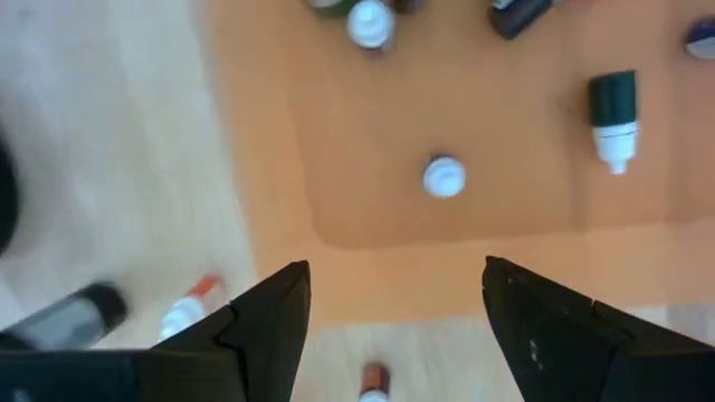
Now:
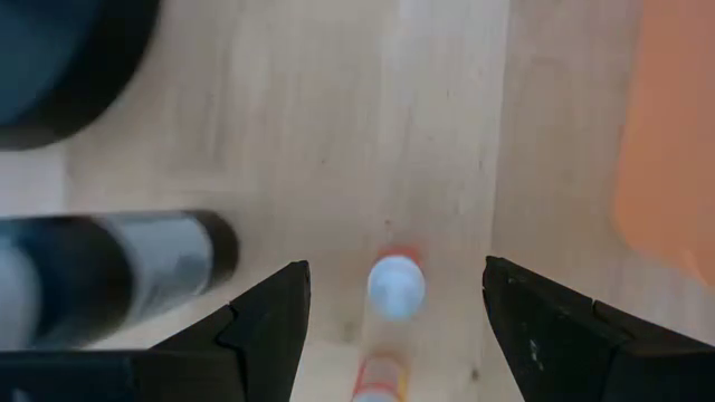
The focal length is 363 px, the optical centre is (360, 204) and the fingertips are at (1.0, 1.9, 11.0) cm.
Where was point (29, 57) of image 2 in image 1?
out of view
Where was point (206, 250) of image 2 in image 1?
[94, 314]
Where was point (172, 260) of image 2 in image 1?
[68, 331]
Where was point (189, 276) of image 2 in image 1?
[85, 334]
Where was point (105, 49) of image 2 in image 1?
out of view
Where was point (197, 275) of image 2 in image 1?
[91, 331]
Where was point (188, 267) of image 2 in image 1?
[82, 330]
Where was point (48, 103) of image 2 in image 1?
out of view
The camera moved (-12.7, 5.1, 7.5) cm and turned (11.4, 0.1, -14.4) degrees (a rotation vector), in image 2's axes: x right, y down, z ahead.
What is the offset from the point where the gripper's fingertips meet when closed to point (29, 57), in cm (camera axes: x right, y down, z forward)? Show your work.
In image 1: out of view, so can't triangulate
Depth: about 14.3 cm
Right of the camera: about -13.2 cm
Down from the camera: about -5.9 cm
Offset = (right, down, depth) - fingertips = (-13.2, -5.9, 14.3) - (1.0, 1.9, 11.0) = (-14.2, -7.8, 3.3) cm
Between the fingers? no
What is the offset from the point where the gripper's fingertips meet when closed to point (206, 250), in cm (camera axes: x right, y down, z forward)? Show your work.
In image 1: (94, 314)
Lens distortion: small
Corrected for the turn = (94, 314) rotated by (-11.4, -0.1, 14.4) degrees = (46, 321)
Parallax in x = 46 - 206 = -160 px
Pixels from centre = 46 - 360 = -314 px
Depth = (focal length * move right - pixels from centre * move ahead) / parallax = (363 * (-12.7) - (-314) * 7.5) / (-160) = (-4610.1 - (-2355)) / (-160) = -2255.1 / (-160) = 14.1 cm
Right of the camera = (x - centre x) * depth / focal length = (206 - 360) * 14.1 / 363 = -6.0 cm
Down from the camera = (y - centre y) * depth / focal length = (250 - 204) * 14.1 / 363 = 1.8 cm
Offset = (right, down, depth) - fingertips = (-6.0, 1.8, 14.1) - (1.0, 1.9, 11.0) = (-7.0, -0.1, 3.1) cm
Between the fingers? no
